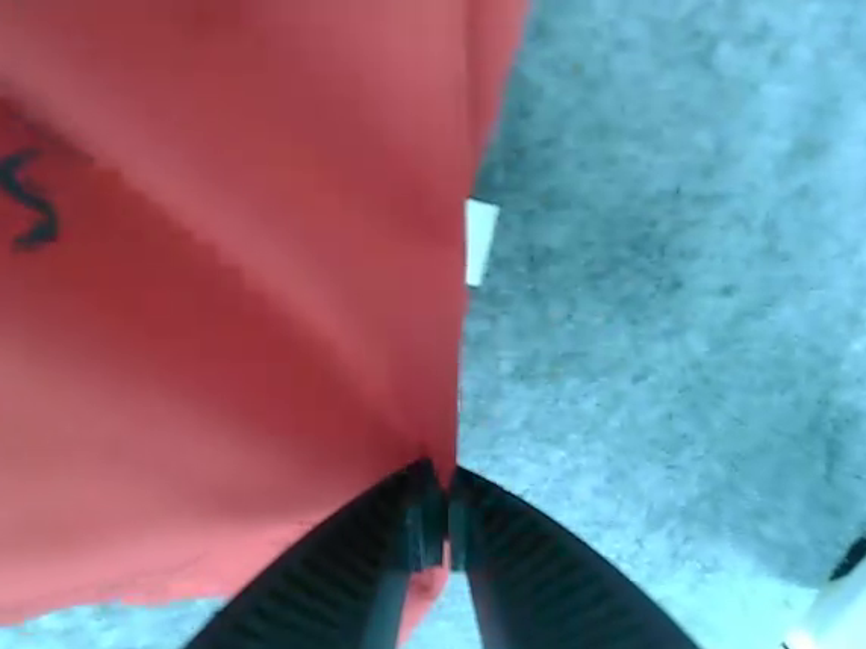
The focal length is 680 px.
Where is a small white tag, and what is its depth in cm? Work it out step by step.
Location: (477, 241)
Endpoints: (482, 201), (482, 282)
Size in pixels = 282 - 201 = 81 px
Physical size: about 1.5 cm
Depth = focal length * physical size / size in pixels = 680 * 1.5 / 81 = 12.6 cm
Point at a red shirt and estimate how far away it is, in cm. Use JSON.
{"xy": [229, 304], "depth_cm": 10.9}
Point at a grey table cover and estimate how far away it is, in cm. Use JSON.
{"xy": [727, 273], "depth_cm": 14.7}
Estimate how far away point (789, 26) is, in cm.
12.1
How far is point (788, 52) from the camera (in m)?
0.124
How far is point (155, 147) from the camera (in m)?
0.096
